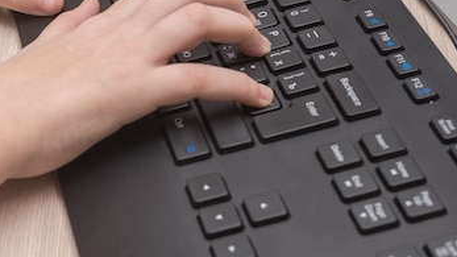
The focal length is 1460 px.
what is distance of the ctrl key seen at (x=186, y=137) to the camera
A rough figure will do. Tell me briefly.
Around 0.58 meters.
